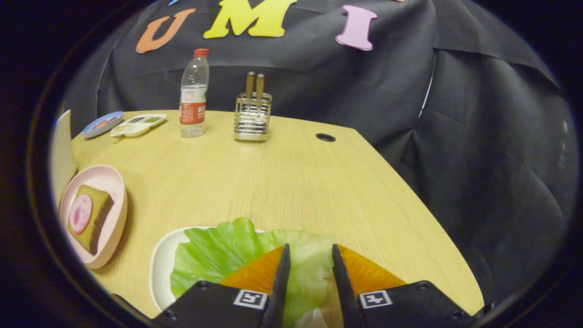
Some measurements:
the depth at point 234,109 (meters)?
about 0.673 m
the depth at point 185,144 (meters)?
about 0.346 m
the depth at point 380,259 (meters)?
about 0.158 m
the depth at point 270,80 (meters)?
about 0.622 m
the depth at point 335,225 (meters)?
about 0.207 m
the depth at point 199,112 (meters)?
about 0.347 m
